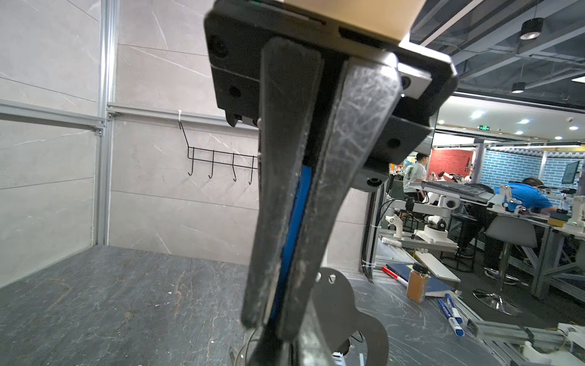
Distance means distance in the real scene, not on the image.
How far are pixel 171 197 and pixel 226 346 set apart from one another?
0.551 metres

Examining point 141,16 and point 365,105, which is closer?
point 365,105

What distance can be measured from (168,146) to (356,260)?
82.6cm

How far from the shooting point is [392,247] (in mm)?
1060

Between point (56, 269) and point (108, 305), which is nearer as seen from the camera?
point (108, 305)

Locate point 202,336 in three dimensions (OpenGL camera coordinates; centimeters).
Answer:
(-19.6, -33.5, -44.8)

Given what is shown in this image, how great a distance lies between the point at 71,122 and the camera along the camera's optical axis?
2.127ft

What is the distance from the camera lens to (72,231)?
693mm

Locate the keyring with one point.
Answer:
(342, 310)

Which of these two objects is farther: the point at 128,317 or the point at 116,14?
the point at 116,14

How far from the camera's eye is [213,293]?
0.582m

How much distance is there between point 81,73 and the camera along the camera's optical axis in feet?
2.182

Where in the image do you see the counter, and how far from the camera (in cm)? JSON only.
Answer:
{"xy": [110, 301], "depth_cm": 50.8}

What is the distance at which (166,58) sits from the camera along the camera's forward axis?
751 millimetres

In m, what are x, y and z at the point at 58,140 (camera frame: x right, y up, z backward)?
(-0.714, 0.092, -0.623)

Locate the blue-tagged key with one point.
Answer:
(294, 234)

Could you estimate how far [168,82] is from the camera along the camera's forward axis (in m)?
0.758

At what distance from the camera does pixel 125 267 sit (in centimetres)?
64.1

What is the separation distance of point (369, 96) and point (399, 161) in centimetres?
6.5

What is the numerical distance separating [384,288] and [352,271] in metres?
0.121
